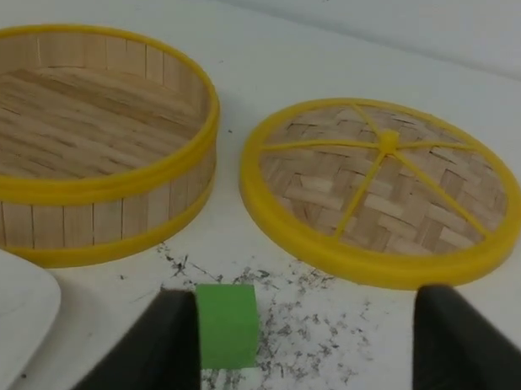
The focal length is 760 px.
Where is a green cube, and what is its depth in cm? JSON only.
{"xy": [228, 320], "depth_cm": 43.2}
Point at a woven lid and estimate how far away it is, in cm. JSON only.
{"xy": [386, 198], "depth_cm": 55.0}
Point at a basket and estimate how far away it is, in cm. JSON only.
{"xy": [56, 116], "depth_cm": 59.2}
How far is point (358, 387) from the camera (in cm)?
44.5
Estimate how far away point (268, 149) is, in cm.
59.9
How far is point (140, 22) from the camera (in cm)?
79.9
